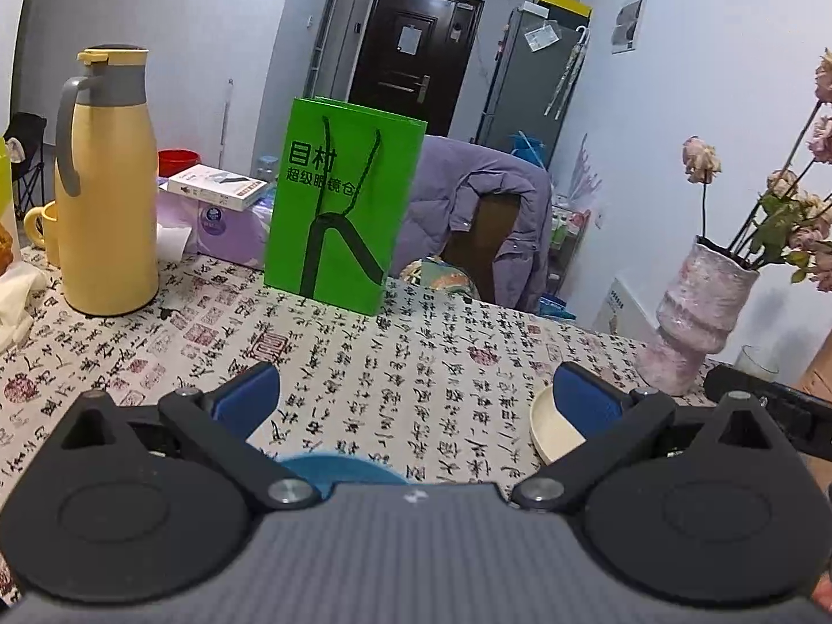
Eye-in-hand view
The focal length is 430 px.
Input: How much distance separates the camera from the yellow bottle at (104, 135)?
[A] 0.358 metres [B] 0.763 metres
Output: A
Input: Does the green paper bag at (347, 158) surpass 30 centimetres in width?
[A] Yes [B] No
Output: B
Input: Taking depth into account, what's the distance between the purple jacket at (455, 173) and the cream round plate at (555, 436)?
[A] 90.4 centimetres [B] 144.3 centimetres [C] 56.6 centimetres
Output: A
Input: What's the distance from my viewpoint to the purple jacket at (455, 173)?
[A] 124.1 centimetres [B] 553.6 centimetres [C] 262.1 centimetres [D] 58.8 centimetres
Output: A
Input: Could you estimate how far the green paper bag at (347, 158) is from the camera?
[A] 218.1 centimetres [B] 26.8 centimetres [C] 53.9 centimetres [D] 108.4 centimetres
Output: C
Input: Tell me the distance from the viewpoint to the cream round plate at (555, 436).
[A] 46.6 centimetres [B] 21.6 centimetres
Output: A
